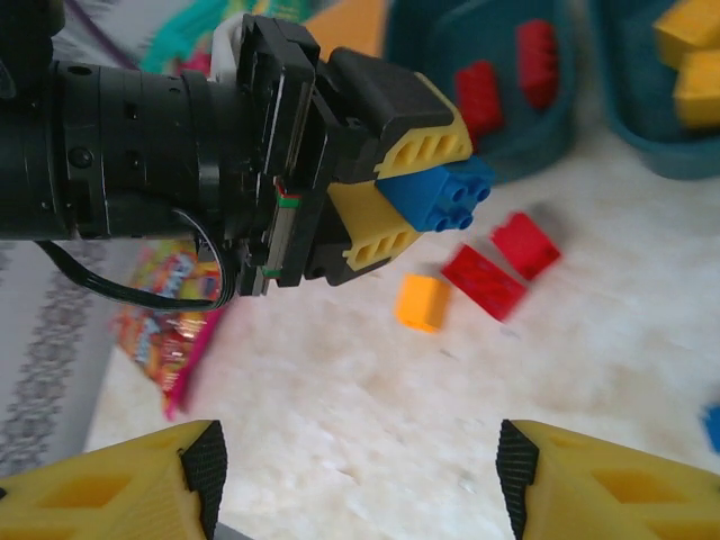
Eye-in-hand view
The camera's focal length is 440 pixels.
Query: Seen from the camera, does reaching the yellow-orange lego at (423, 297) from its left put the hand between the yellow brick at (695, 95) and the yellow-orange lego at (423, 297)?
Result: No
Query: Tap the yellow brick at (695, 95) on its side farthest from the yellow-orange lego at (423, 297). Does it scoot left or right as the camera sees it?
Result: Left
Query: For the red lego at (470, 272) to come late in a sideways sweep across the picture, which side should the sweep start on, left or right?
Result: Left
